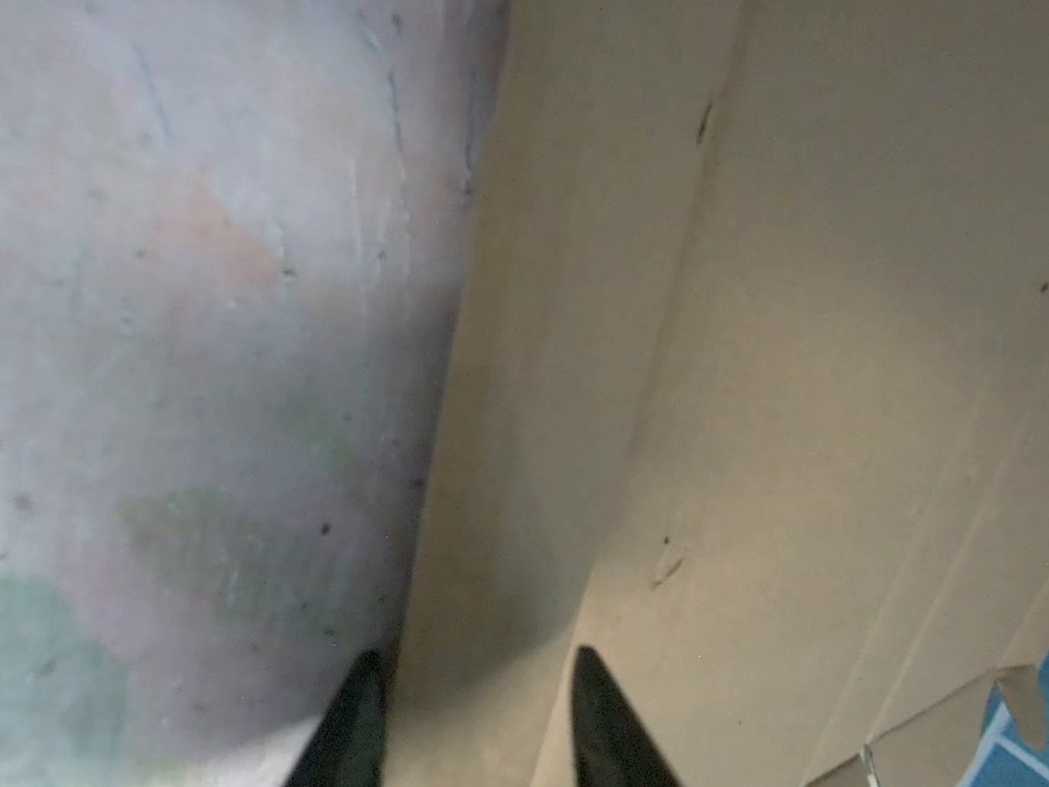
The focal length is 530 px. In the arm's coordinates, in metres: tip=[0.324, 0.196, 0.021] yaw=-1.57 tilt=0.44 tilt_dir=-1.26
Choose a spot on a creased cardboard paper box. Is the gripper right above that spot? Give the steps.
Creased cardboard paper box: pixel (828, 341)
Spot straight below the gripper: (458, 665)
Error right in the picture: about 0.102 m
Error up in the picture: about 0.045 m
Picture right, in the arm's axes = (cos(yaw), sin(yaw)) = (cos(-1.57), sin(-1.57)) = (0.001, -1.000)
Picture up, in the arm's axes = (-sin(yaw), cos(yaw)) = (1.000, 0.001)
Move = error right * picture right + error up * picture up = 0.102 * (0.001, -1.000) + 0.045 * (1.000, 0.001) = (0.045, -0.102) m
Goal = tip + move = (0.324, 0.196) + (0.045, -0.102) = (0.369, 0.094) m
Distance to move = sqrt(0.045^2 + (-0.102)^2) = 0.111 m
Lined up (within 0.02 m)? 0.111 >= 0.02, so no
